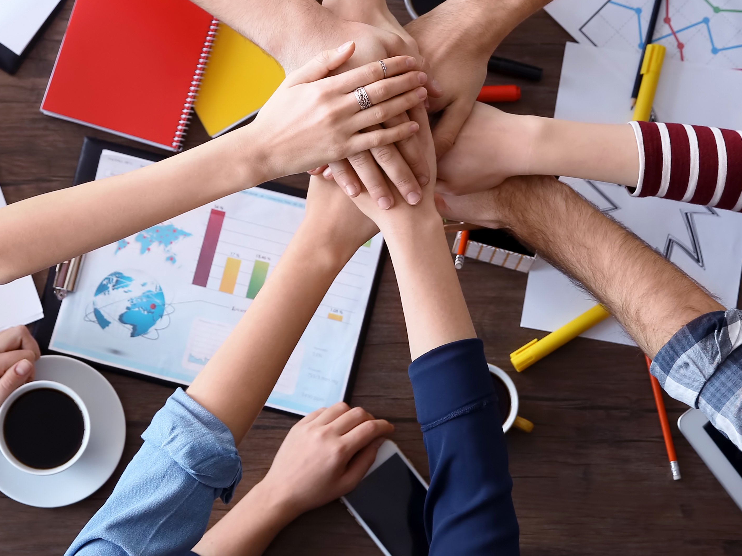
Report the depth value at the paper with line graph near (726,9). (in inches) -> 38.7 in.
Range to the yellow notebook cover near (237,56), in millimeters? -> 956 mm.
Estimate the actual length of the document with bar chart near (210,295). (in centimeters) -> 27.5 cm.
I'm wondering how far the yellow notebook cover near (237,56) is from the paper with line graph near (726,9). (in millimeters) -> 488 mm.
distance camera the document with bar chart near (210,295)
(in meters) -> 0.942 m.
